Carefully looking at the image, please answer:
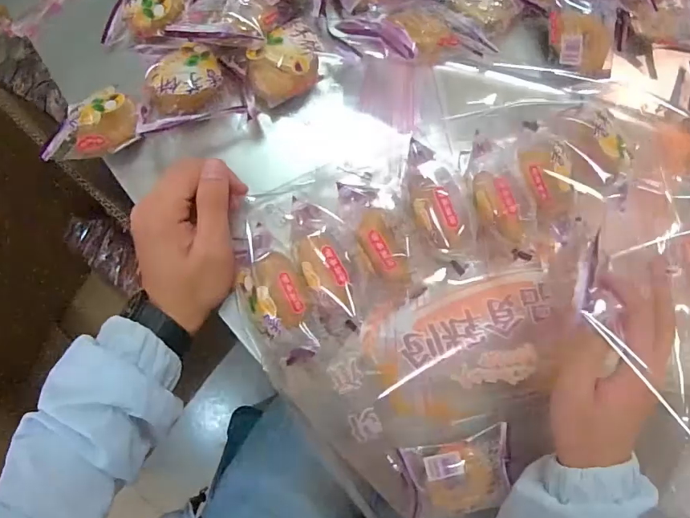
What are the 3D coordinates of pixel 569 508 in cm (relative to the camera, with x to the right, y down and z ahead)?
(13.9, 15.7, 26.0)

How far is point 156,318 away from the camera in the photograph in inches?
12.27

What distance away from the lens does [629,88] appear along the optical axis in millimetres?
382

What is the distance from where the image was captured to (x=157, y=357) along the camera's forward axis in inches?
11.82

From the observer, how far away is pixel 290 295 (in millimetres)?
311

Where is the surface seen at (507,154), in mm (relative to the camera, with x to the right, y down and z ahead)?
(117, -79, 346)

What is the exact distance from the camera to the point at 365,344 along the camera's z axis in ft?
1.19

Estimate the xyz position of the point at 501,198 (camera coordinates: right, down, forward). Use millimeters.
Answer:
(101, -41, 311)

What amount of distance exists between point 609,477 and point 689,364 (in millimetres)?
186

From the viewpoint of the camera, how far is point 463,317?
1.202 ft

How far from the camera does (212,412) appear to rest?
1159 millimetres

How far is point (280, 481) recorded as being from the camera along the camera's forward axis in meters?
0.42

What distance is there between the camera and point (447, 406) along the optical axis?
359 mm
